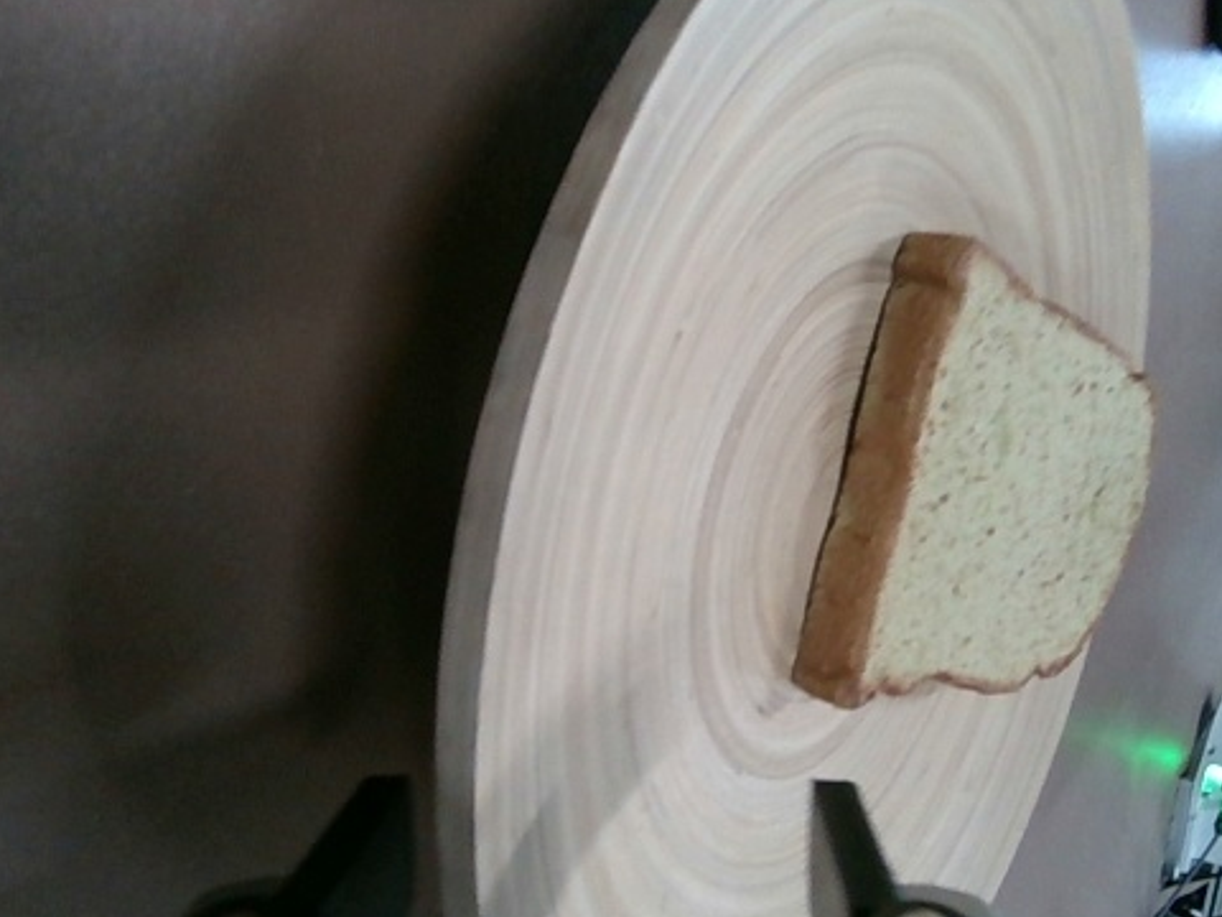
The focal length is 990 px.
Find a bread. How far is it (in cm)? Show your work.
Location: (994, 500)
Opposite edges: (941, 685), (1037, 296)
Apparent span = sqrt((1037 - 941)^2 + (685 - 296)^2) = 401 px
Real span: about 10.6 cm
Depth = focal length * real span / apparent span = 990 * 10.6 / 401 = 26.2 cm
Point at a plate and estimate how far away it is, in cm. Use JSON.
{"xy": [691, 528], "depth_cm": 19.5}
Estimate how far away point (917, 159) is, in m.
0.230
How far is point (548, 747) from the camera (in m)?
0.152
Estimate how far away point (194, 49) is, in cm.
11.9
